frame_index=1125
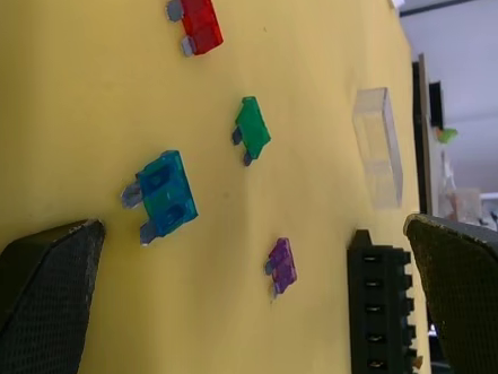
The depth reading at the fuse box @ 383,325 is 0.265 metres.
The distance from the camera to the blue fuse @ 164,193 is 0.106 metres.
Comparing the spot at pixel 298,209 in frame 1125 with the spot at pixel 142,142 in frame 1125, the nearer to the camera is the spot at pixel 142,142 in frame 1125.
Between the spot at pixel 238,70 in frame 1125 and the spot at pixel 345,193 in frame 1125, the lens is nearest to the spot at pixel 238,70 in frame 1125.
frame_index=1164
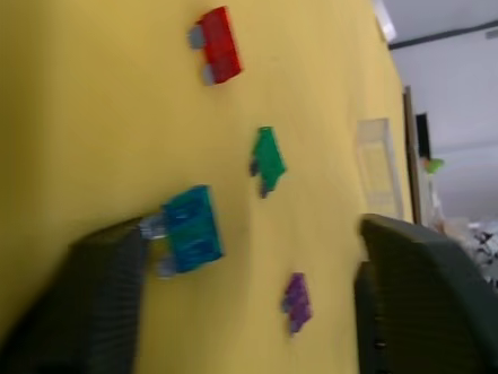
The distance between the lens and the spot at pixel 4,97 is 0.063 metres.
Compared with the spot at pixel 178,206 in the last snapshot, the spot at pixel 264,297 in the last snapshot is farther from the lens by 0.048 metres.
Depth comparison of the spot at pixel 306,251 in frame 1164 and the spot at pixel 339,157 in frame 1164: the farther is the spot at pixel 339,157 in frame 1164.
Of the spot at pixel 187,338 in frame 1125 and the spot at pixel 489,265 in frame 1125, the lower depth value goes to the spot at pixel 489,265 in frame 1125.
